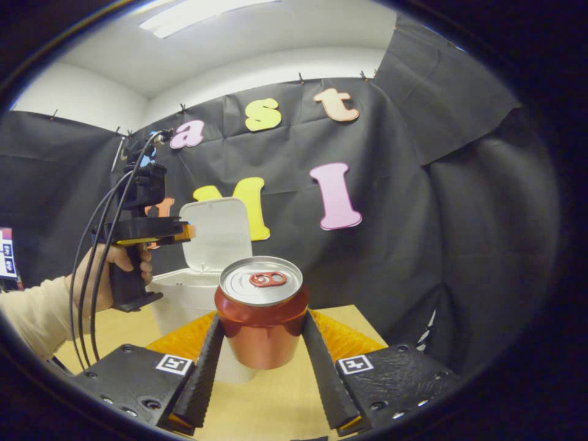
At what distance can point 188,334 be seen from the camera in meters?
0.09

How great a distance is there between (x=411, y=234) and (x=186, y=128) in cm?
130.3

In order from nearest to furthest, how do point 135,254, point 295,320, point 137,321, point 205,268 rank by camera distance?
point 295,320, point 135,254, point 205,268, point 137,321

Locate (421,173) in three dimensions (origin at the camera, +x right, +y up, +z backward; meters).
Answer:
(0.557, 0.229, -0.690)

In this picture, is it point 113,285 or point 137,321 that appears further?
point 137,321

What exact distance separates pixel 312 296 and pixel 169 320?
0.58 meters

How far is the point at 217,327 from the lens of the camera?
105 millimetres

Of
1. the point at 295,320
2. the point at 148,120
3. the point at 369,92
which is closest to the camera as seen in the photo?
the point at 295,320

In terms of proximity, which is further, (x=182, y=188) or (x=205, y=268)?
(x=182, y=188)

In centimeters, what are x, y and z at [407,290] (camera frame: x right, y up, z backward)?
(48.0, -31.2, -66.3)

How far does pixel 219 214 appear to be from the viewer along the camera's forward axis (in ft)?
1.46

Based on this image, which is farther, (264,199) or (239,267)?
(264,199)

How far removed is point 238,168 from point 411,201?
0.77 m

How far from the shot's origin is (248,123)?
2.849ft

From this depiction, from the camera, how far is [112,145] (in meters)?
0.83

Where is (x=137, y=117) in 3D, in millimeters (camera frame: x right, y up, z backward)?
(-1542, 1259, -1249)

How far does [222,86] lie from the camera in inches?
43.88

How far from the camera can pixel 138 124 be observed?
1.27m

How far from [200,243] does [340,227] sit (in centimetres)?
49.9

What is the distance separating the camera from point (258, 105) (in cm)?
87.7

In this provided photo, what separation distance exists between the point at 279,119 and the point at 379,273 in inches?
35.43

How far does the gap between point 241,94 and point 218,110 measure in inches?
7.18

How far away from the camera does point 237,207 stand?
0.44 m
